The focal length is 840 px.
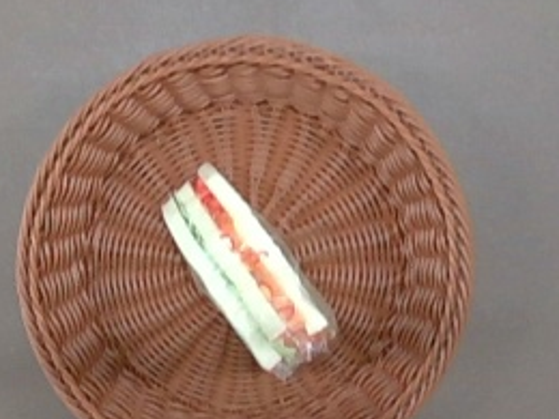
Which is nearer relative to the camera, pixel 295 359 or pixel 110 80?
pixel 295 359

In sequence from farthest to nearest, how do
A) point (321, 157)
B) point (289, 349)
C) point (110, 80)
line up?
point (321, 157)
point (110, 80)
point (289, 349)

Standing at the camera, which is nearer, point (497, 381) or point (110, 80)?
point (110, 80)

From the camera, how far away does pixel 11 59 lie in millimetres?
576

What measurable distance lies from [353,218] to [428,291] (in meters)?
0.07

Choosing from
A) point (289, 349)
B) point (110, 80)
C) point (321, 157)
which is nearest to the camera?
point (289, 349)

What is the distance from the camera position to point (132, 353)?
0.58 metres

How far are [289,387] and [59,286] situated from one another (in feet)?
0.57

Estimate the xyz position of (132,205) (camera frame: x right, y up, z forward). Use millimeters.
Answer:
(-102, 2, 572)

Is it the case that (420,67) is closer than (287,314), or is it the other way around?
(287,314)

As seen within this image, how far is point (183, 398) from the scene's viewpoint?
58.0 cm

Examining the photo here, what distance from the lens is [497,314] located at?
23.63 inches

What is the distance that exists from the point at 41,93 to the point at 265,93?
156 mm

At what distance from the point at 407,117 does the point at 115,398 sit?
268mm

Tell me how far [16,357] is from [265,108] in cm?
25.1

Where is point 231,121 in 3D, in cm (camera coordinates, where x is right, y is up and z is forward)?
(-3.3, 5.8, 57.1)

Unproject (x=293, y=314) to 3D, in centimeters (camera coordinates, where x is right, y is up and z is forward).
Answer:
(0.8, -6.0, 47.1)

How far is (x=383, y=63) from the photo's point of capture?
1.929ft

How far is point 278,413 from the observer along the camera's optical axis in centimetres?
57.9

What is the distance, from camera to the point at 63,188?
536 millimetres

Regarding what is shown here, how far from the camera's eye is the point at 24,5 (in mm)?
575

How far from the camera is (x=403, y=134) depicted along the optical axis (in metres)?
0.53

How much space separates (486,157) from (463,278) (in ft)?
0.33
